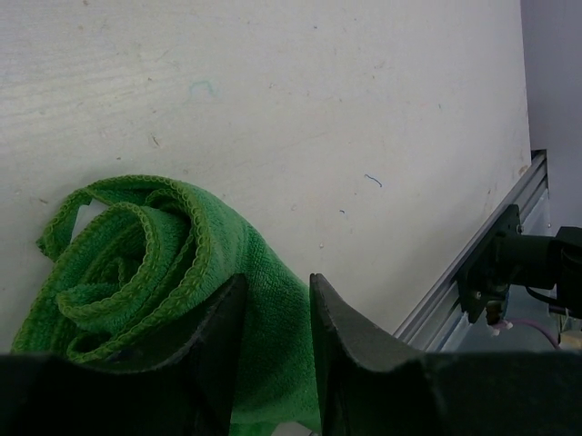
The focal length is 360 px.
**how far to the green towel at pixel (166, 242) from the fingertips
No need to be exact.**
Around 5 cm, I'd say.

